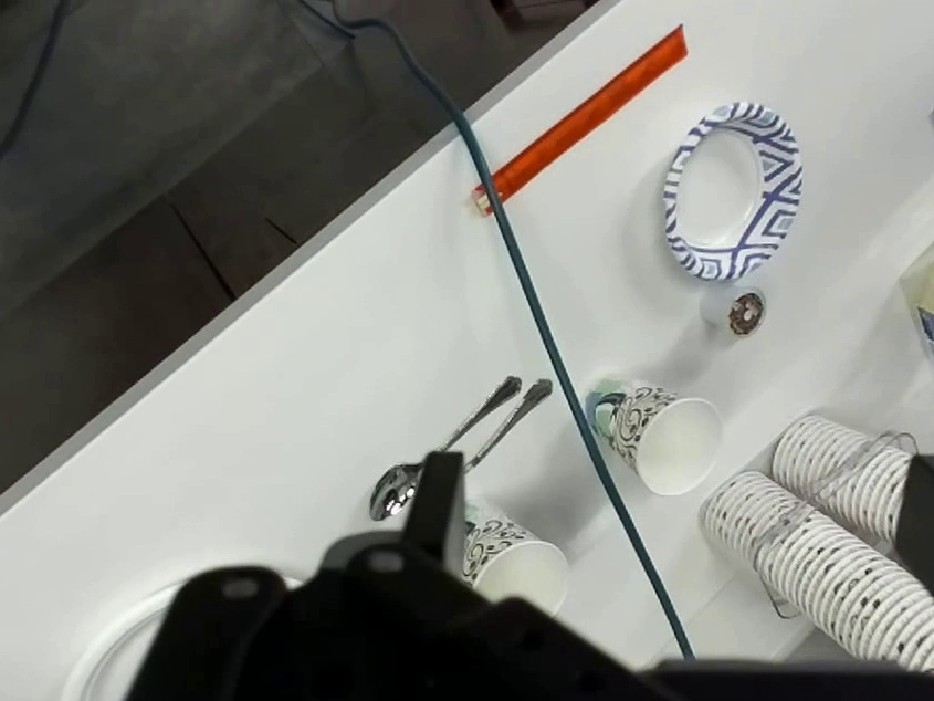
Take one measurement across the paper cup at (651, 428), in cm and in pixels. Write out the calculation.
Real span ≈ 7.4 cm
Edges: (638, 475), (663, 388)
Span in pixels = √((663 − 638)² + (475 − 388)²) = 91 px
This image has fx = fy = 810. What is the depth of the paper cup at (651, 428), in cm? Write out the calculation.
Depth = focal length × real span / span in pixels = 810 × 7.4 / 91 = 65.9 cm
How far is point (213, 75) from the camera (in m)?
1.267
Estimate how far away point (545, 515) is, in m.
0.767
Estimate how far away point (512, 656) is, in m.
0.089
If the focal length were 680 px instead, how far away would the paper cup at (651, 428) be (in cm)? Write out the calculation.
Depth = focal length × real span / span in pixels = 680 × 7.4 / 91 = 55.3 cm
